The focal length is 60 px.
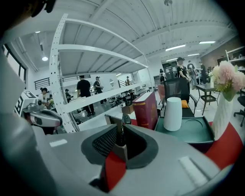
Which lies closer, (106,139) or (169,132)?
(106,139)

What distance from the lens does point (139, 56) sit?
155.6cm

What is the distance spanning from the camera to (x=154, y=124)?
0.761 feet

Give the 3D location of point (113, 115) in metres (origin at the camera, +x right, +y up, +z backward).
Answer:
(-0.117, -0.298, -0.830)

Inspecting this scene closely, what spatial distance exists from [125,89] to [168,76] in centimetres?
533.5

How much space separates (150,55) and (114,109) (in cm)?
431.1

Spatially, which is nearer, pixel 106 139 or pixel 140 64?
pixel 106 139

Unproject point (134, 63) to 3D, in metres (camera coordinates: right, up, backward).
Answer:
(0.248, 0.622, -1.028)

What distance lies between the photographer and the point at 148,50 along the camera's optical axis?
9.464 feet

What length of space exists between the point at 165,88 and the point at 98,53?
4.225 ft

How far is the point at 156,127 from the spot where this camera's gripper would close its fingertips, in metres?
0.216

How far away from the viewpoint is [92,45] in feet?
2.427

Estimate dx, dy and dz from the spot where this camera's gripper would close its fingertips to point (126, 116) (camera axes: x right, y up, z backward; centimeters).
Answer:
(2.1, -0.7, -5.5)

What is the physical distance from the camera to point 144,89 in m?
1.534

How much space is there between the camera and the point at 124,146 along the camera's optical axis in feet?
0.496

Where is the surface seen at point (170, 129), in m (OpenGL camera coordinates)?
(0.195, -0.137, -0.171)

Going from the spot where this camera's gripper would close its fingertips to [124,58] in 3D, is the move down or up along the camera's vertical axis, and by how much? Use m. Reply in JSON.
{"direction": "up", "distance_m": 0.567}

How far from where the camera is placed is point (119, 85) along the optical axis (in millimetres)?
4127

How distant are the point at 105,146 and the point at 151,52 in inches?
186.55

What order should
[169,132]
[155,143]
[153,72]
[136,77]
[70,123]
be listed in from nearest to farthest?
1. [155,143]
2. [169,132]
3. [70,123]
4. [136,77]
5. [153,72]

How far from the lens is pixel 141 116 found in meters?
0.182

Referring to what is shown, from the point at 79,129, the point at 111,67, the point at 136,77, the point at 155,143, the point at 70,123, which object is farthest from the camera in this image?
the point at 136,77

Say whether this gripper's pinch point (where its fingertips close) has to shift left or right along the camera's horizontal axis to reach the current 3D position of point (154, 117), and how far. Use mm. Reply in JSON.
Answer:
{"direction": "right", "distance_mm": 158}

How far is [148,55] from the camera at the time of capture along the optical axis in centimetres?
334.6

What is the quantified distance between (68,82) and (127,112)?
19.462 ft

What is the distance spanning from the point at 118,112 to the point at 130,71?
1.331 m

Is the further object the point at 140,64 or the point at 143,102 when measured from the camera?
the point at 140,64
